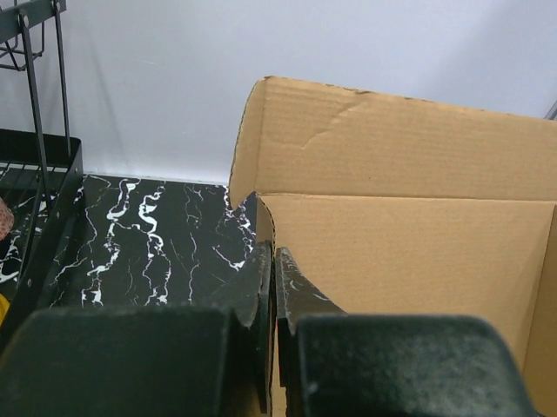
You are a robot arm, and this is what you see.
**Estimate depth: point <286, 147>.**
approx. 0.178 m

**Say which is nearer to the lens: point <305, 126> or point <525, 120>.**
point <305, 126>

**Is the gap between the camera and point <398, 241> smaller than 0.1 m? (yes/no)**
no

